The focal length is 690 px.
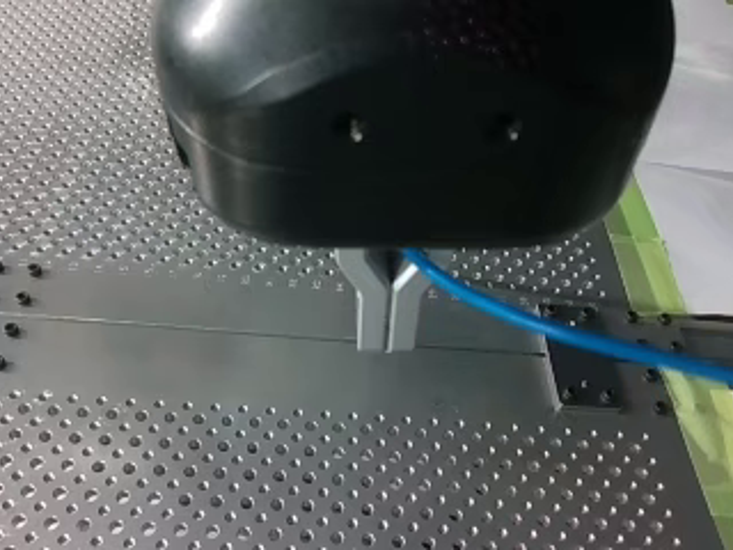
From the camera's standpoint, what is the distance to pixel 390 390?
1.723 ft

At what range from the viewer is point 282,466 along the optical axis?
472mm

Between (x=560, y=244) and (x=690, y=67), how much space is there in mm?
437

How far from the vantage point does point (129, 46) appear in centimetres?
78.2

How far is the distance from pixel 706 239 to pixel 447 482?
0.385 meters

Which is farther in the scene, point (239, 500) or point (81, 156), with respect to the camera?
point (81, 156)

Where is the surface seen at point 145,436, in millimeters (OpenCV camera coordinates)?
(-153, 112, 472)

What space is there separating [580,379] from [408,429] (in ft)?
0.484

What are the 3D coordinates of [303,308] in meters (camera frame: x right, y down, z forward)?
(-0.052, 0.027, 0.567)

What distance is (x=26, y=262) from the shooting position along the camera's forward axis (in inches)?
22.04

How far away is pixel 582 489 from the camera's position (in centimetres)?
49.2

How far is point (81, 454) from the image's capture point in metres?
0.458

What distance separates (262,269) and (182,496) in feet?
0.680

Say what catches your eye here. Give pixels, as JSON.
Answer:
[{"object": "blue cable", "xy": [587, 342]}]

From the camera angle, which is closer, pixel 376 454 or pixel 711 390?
pixel 376 454

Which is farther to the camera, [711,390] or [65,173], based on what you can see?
[65,173]

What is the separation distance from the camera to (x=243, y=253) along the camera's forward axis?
59.8cm

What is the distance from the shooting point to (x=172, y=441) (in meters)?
0.473
